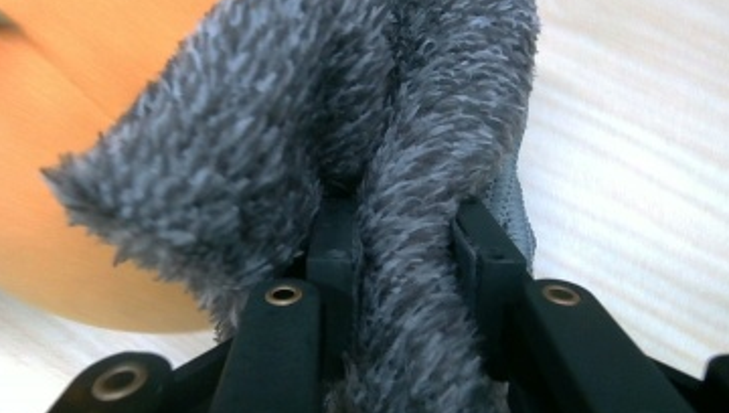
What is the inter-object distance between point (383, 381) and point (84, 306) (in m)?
0.134

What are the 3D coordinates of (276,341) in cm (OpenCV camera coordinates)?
(-1.2, 1.9, 6.2)

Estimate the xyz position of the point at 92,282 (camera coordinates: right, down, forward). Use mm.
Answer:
(-101, 28, 160)

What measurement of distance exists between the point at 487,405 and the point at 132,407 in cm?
5.4

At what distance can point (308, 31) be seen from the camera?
0.271ft

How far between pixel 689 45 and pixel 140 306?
0.255 m

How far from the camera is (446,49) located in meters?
0.104

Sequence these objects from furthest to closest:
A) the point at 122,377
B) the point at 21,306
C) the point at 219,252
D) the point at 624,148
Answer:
the point at 624,148
the point at 21,306
the point at 219,252
the point at 122,377

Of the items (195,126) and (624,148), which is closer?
(195,126)

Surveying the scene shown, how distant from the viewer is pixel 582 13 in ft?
0.661

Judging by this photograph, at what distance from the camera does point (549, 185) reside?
17.6 cm

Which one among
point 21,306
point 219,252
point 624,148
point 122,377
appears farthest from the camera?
point 624,148

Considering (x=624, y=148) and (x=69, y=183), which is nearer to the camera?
(x=69, y=183)

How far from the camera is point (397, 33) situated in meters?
0.111

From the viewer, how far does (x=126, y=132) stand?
77mm

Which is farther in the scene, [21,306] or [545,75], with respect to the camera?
[545,75]

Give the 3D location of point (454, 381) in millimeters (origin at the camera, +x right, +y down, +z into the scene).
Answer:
(15, 29, 74)

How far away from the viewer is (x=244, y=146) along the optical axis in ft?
0.260

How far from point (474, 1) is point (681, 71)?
0.467 ft

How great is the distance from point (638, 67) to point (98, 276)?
9.38 inches

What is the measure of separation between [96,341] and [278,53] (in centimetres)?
13.5

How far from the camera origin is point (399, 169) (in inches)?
3.75

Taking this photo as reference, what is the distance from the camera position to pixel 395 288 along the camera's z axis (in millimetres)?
84
